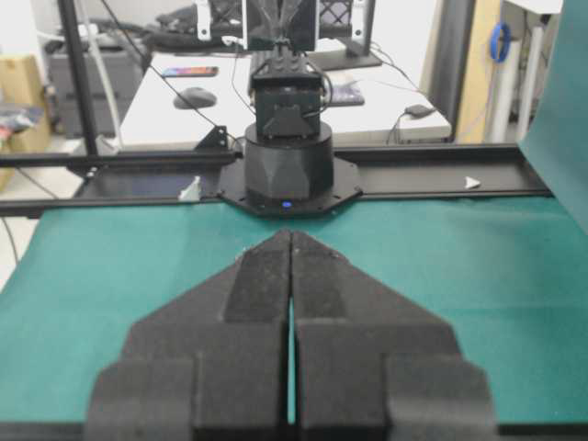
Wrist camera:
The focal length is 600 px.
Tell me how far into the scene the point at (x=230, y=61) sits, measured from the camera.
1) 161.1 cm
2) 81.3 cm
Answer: 1)
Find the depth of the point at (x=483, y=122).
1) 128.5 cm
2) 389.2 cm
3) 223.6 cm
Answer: 3)
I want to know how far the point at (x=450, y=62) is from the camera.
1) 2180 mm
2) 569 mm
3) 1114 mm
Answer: 1)
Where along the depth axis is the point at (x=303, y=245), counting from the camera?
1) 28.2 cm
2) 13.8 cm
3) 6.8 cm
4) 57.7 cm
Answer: 2)
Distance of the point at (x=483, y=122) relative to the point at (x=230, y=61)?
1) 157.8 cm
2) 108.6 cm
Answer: 2)
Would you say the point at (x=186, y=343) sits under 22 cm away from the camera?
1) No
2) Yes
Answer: 2)
